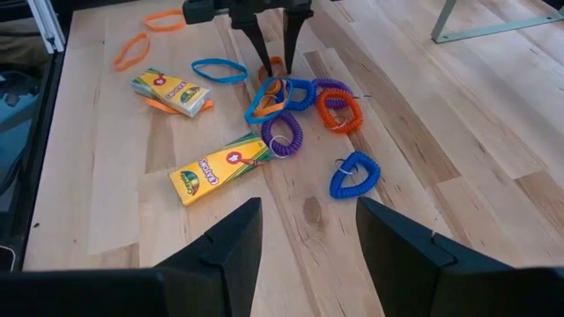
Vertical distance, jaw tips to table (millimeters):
145
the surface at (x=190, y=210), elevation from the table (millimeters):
0
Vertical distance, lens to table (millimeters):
247
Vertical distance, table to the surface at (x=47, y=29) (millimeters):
20
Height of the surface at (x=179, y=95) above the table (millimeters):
16
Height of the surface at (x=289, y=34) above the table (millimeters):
50
